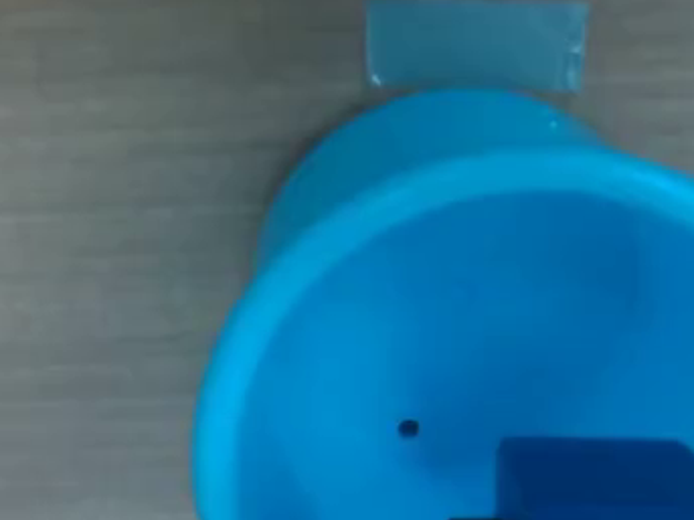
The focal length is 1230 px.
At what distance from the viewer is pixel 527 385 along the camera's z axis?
0.871 ft

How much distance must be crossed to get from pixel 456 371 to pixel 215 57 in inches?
3.30

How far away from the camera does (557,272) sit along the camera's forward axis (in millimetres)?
257

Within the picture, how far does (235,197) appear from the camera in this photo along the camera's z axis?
0.827 ft

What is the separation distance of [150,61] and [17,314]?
6.1 centimetres

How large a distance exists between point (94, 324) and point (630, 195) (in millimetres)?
128

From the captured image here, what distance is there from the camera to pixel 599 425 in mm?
257

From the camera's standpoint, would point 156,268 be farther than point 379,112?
Yes

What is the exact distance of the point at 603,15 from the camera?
24.2cm

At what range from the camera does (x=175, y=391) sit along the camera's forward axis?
26.8 cm

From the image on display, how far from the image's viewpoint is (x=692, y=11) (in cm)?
24.3

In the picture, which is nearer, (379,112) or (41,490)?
(379,112)

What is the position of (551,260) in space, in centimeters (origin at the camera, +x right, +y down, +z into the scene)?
(4.2, 0.0, 25.6)

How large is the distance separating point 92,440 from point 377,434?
6.2 centimetres

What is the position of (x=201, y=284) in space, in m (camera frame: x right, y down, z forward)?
(-0.030, 0.005, 0.259)

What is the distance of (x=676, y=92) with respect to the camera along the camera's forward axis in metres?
0.25

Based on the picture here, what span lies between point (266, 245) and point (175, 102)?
40 millimetres

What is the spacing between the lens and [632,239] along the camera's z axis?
249 millimetres

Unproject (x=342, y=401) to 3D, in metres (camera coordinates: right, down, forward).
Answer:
(-0.001, 0.030, 0.266)

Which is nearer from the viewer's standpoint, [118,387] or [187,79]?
[187,79]

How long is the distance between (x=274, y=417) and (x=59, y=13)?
0.09 meters
